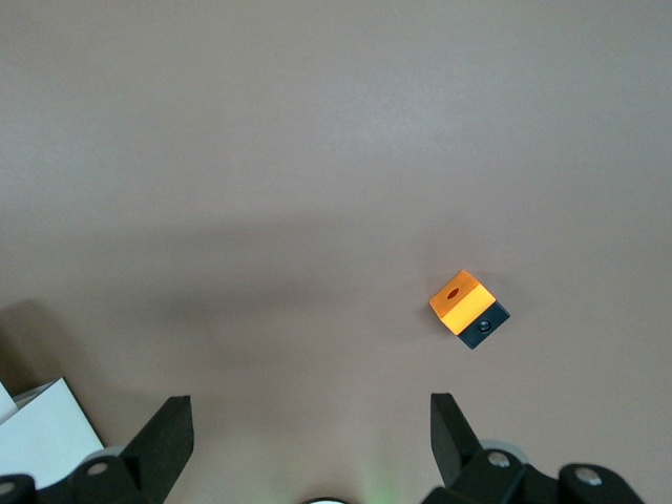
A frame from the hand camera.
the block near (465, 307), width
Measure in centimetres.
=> 9.0
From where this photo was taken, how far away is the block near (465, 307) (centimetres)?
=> 53.7
